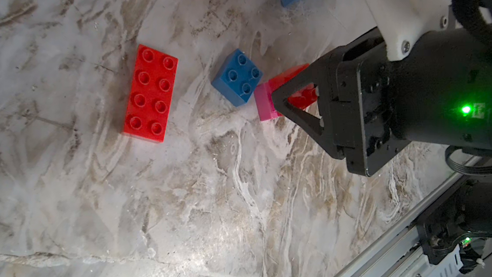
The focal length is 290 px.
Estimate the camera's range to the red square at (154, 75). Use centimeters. 22.7 centimeters
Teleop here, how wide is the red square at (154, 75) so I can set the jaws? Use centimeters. 3.0 centimeters
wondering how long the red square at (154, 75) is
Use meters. 0.064 meters
